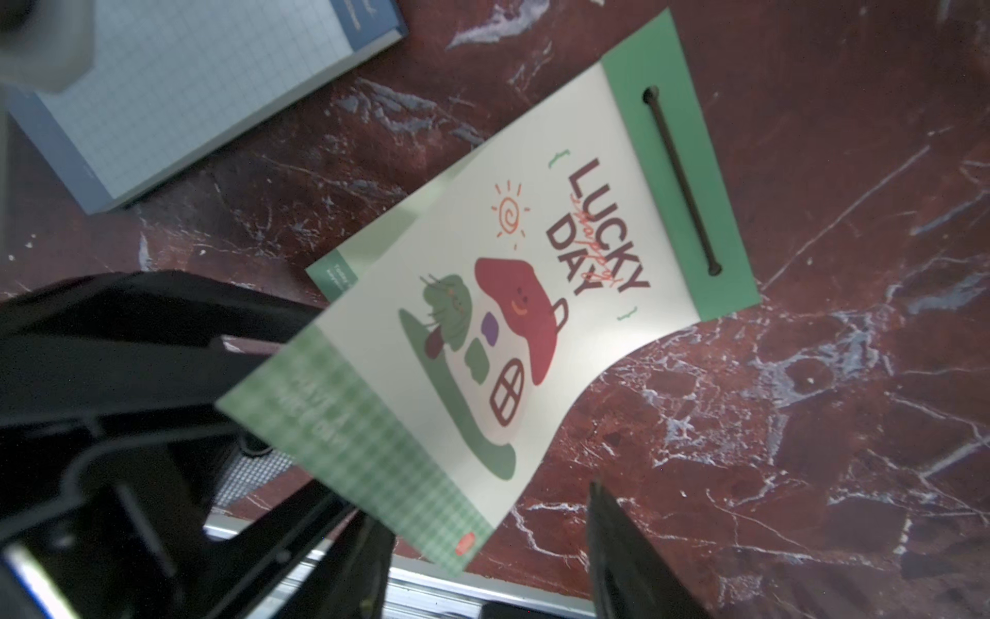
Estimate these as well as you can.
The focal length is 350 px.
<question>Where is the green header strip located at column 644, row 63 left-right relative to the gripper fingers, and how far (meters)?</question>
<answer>right 0.044 m</answer>
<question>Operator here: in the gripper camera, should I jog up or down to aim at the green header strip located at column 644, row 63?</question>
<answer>up</answer>
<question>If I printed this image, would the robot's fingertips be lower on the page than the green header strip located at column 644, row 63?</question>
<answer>yes</answer>
